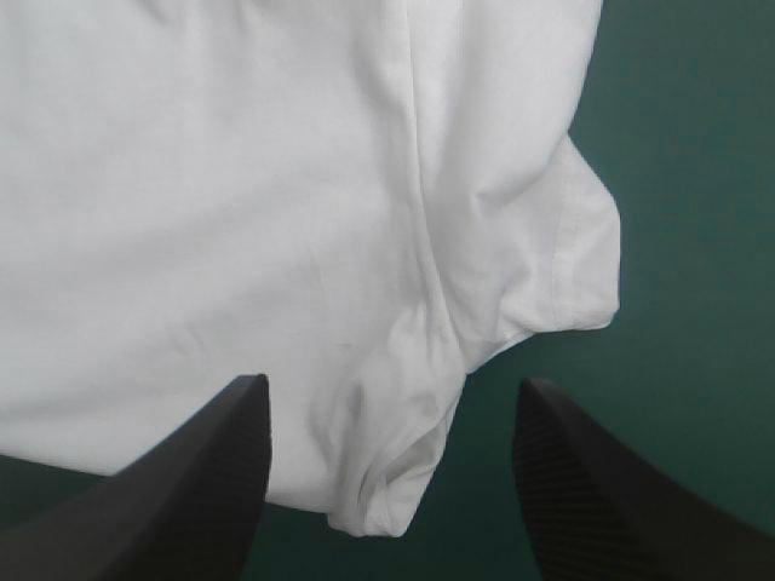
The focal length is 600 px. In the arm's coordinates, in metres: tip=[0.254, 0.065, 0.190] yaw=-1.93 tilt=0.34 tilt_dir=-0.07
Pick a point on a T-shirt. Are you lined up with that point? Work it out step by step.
T-shirt: at (337, 199)
Going straight down, the gripper lands at: (415, 344)
Gap right in the image ≈ -0.033 m
Gap up in the image ≈ 0.053 m
Image right, in the arm's axes = (cos(yaw), sin(yaw)) = (cos(-1.93), sin(-1.93)) = (-0.352, -0.936)
Image up, in the arm's axes = (-sin(yaw), cos(yaw)) = (0.936, -0.352)
Move = gap right × image right + gap up × image up = -0.033 × (-0.352, -0.936) + 0.053 × (0.936, -0.352) = (0.061, 0.012) m
Target = tip + move = (0.254, 0.065) + (0.061, 0.012) = (0.315, 0.077) m
Distance to move = √(0.061² + 0.012²) = 0.062 m
Lined up (within 0.02 m)? 0.062 ≥ 0.02, so no
